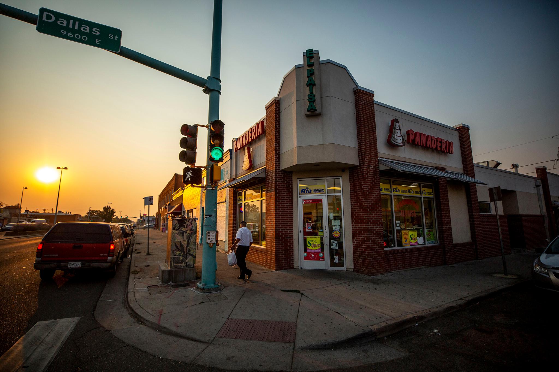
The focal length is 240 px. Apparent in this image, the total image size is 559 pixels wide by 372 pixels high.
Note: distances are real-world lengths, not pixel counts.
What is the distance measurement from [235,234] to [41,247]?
7271 mm

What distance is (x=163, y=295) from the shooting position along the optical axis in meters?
6.00

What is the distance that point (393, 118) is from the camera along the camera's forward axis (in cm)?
1002

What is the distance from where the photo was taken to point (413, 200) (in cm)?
1027

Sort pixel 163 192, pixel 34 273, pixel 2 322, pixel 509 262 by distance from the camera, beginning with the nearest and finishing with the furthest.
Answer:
pixel 2 322 < pixel 34 273 < pixel 509 262 < pixel 163 192

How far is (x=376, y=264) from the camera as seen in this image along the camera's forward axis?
809 centimetres

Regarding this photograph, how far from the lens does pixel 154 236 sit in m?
28.1

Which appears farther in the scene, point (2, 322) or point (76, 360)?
point (2, 322)

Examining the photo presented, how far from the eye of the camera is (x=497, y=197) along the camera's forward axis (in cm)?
862

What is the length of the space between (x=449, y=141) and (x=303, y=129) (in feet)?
26.4

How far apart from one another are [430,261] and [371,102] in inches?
265

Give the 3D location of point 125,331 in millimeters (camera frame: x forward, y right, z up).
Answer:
(4266, -2702, -2556)

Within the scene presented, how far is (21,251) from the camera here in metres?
13.8

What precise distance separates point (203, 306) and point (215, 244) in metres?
1.49

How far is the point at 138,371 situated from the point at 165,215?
39873 mm

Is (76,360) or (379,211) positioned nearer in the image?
(76,360)

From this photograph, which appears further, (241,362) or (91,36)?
(91,36)

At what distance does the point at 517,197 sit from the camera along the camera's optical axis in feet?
50.6

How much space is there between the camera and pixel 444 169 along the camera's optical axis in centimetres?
1130

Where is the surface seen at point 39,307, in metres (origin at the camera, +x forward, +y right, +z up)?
(5.17, -5.10, -2.58)

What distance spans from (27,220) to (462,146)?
92.8 meters

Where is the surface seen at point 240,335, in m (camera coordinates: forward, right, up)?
(4.04, -0.64, -2.49)

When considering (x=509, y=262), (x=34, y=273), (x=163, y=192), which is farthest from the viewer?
(x=163, y=192)
